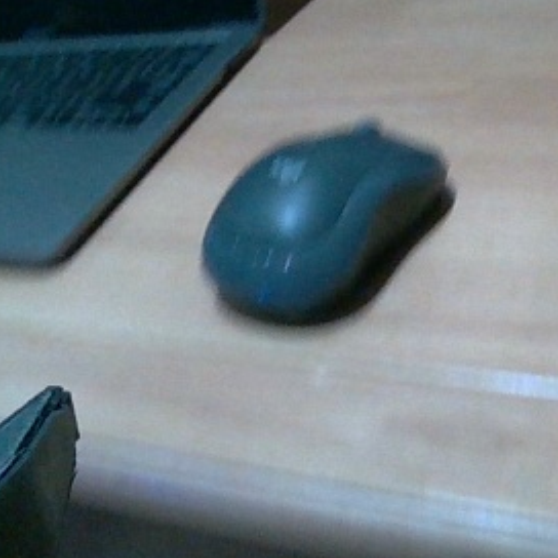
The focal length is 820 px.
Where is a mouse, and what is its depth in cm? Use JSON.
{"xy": [316, 220], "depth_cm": 25.2}
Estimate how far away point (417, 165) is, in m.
0.281
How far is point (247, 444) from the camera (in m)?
0.220
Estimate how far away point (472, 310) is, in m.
0.252
